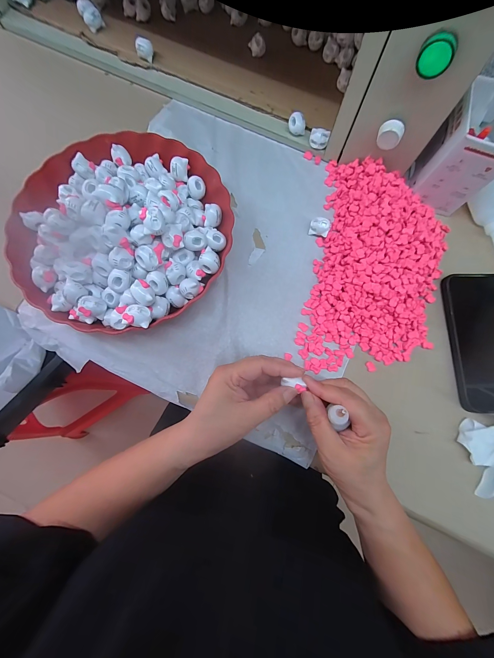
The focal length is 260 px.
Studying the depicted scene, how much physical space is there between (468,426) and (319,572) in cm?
25.2

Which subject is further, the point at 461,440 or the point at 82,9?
the point at 82,9

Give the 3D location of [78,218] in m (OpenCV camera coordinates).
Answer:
(-0.171, -0.112, 0.264)

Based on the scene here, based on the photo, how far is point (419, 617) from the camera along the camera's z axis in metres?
0.224

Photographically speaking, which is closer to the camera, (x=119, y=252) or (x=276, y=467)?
(x=119, y=252)

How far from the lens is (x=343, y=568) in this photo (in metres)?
0.321

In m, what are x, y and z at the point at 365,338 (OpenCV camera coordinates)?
(0.139, 0.011, 0.306)

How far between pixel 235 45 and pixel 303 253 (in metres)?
0.351

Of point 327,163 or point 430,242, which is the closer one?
point 430,242

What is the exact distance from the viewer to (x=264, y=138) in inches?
14.82

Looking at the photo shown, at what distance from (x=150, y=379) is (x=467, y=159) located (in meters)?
0.419

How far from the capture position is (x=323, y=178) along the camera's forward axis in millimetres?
362

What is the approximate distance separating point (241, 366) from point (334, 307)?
14.2 centimetres

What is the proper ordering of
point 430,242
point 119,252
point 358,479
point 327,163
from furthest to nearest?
1. point 327,163
2. point 430,242
3. point 119,252
4. point 358,479

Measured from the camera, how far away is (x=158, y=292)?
276 millimetres

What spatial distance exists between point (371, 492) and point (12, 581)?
27.5cm

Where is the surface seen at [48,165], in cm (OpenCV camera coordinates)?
(-23.2, -19.1, 30.5)

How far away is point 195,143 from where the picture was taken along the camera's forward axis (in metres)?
0.362

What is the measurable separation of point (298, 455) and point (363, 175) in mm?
353

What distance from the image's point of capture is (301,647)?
289mm

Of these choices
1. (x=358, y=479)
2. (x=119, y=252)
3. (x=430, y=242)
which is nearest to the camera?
(x=358, y=479)

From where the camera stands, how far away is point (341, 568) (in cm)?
32.2

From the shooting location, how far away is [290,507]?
1.192ft
